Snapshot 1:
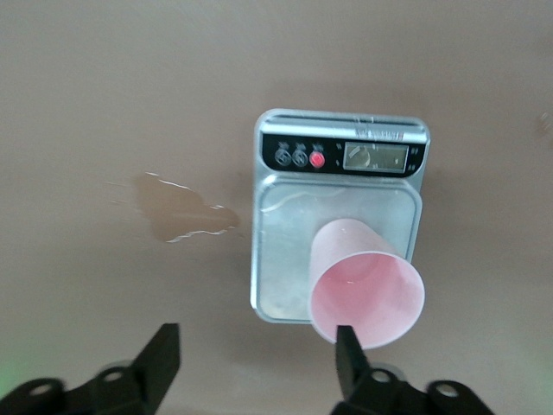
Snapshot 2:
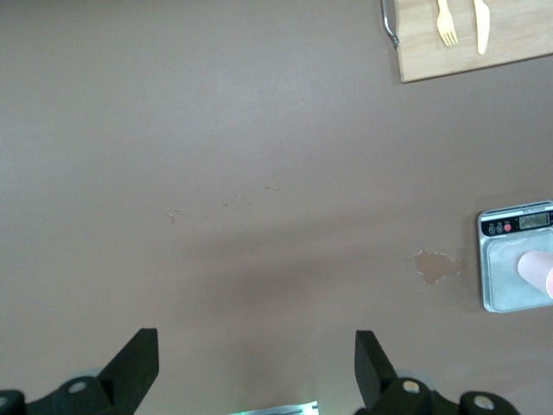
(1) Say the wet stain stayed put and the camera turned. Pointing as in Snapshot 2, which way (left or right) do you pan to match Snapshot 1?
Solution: Right
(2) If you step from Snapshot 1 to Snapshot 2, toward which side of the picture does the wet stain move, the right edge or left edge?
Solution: Right edge
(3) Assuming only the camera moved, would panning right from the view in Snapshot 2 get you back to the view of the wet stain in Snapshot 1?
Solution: Yes
